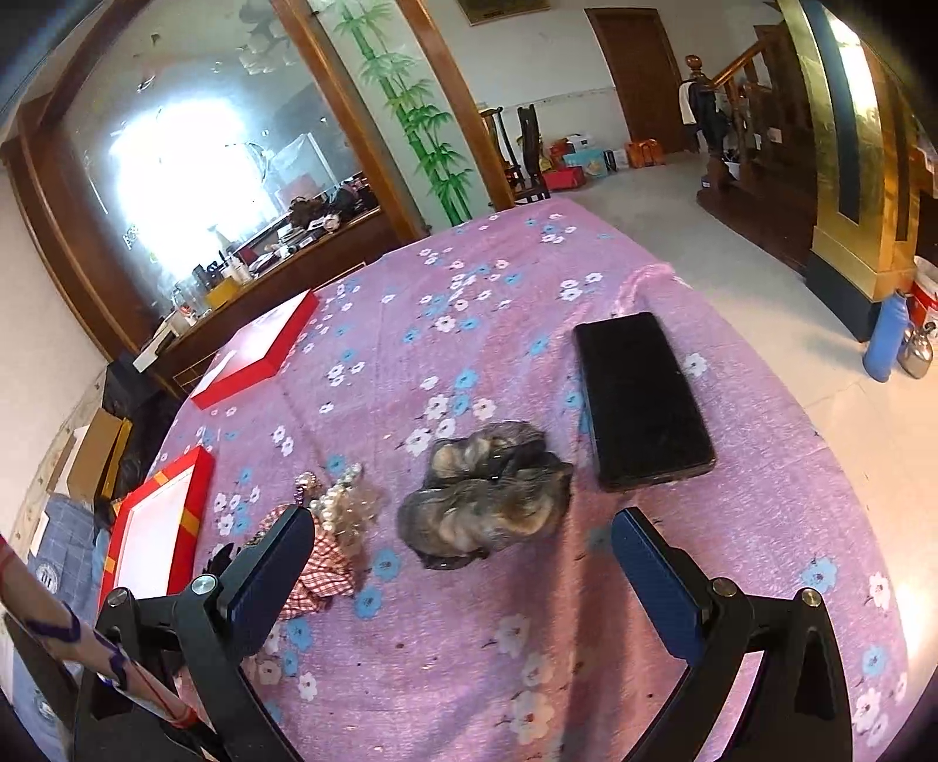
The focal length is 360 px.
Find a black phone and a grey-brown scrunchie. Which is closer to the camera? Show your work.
Black phone: at (641, 399), depth: about 22.4 cm
Grey-brown scrunchie: at (483, 499), depth: about 16.0 cm
Comparison: 16.0 < 22.4
Closer to the camera: grey-brown scrunchie
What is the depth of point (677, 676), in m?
0.111
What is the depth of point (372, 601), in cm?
20.6
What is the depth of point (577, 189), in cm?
294.5
